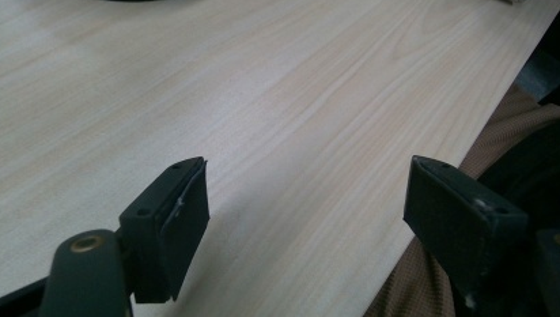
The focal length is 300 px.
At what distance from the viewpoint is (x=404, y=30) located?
207 mm

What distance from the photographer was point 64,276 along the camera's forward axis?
0.173 feet

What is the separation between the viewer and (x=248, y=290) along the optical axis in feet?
0.403

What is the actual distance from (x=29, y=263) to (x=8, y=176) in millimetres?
37

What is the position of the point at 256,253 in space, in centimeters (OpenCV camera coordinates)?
(-1.0, 4.2, 12.9)

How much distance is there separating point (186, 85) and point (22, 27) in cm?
8.4

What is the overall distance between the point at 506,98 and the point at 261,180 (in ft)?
0.869

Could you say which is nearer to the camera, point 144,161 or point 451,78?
point 144,161

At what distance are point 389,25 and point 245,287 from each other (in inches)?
7.55

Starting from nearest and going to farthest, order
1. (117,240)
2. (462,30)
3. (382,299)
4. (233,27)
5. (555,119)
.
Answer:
(117,240) → (233,27) → (382,299) → (462,30) → (555,119)

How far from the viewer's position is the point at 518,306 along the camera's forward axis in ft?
0.215

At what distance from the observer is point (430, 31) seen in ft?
0.698

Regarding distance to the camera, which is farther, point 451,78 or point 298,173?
point 451,78

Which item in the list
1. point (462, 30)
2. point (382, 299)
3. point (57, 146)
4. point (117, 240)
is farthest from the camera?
point (462, 30)

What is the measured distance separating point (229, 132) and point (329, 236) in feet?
0.230

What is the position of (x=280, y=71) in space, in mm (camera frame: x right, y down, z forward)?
(0, -50, 169)

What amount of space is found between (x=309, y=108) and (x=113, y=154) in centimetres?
10.0

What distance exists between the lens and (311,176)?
0.149m

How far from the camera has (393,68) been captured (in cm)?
19.0

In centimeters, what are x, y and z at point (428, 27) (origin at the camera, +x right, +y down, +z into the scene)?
(10.9, -9.6, 21.4)

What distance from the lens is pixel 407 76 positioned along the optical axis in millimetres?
190

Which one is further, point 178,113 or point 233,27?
point 233,27

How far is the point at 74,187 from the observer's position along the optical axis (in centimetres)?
12.2
